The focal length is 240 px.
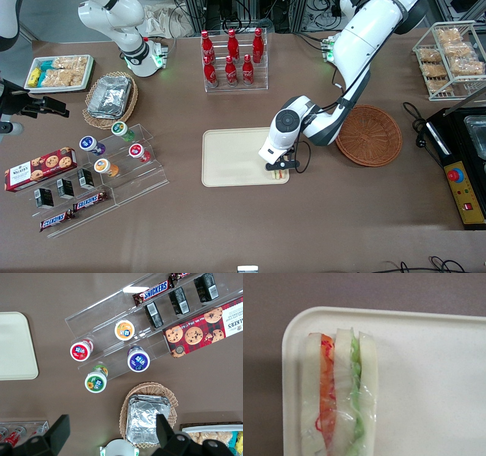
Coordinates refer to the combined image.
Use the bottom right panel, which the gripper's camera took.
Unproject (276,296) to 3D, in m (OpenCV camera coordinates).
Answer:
(-0.075, -0.057, 0.209)

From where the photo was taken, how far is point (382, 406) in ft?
0.698

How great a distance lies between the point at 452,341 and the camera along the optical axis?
0.210 meters

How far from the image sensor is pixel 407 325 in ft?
0.686

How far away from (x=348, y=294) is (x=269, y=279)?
0.220 ft

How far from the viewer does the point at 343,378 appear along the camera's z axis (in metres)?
0.153

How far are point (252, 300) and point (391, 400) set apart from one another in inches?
5.82

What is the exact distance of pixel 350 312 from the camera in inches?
8.12

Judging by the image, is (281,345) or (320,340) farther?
(281,345)

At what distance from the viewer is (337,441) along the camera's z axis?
0.136 m

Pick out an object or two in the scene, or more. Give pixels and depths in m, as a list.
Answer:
- tray (467, 395): 0.213 m
- sandwich (336, 431): 0.138 m

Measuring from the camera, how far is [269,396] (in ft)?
0.704

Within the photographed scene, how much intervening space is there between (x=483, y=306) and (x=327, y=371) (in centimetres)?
15.0

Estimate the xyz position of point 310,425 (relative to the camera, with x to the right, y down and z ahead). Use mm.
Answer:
(-32, 37, 141)

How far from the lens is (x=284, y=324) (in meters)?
0.210

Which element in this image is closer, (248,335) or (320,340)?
(320,340)

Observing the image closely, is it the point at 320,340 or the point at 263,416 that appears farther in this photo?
the point at 263,416

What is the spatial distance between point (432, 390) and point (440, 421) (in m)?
0.031
